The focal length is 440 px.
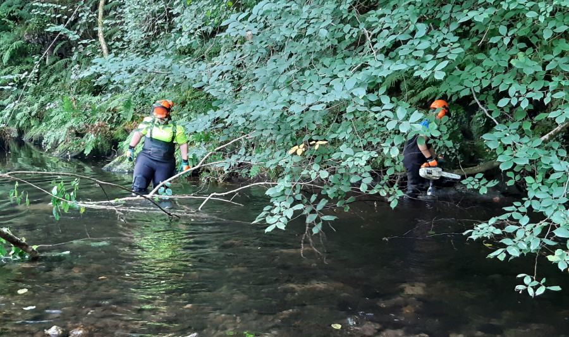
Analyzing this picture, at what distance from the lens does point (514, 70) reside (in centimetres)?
398

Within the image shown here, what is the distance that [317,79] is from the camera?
4.14 m

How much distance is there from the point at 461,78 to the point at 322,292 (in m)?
2.55

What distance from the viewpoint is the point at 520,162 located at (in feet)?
11.3

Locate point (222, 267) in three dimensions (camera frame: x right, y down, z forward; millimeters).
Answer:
(-741, 1185, 5293)

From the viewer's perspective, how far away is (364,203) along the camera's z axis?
28.2 ft

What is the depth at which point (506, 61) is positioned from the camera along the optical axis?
158 inches

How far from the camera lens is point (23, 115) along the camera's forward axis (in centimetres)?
1866

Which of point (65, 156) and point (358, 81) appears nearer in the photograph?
point (358, 81)

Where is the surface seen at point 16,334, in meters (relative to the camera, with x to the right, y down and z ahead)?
(-2.18, 1.35, 3.59)

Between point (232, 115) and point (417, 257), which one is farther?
point (417, 257)

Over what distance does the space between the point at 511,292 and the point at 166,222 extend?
16.7 ft

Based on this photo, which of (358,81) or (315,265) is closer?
(358,81)

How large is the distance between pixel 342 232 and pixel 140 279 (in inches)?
122

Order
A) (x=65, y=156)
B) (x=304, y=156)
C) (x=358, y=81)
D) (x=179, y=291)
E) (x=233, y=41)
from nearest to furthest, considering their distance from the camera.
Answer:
1. (x=358, y=81)
2. (x=179, y=291)
3. (x=304, y=156)
4. (x=233, y=41)
5. (x=65, y=156)

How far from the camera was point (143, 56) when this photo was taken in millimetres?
6645

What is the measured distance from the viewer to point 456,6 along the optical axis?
4254 millimetres

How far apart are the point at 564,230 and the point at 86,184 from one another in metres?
10.2

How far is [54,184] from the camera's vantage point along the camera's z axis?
4.53 m

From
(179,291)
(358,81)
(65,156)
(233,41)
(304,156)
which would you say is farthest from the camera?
(65,156)

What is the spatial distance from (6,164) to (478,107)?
46.9 feet

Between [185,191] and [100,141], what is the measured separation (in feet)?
21.4

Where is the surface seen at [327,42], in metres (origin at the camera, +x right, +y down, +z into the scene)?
(0.46, -1.34, 4.71)
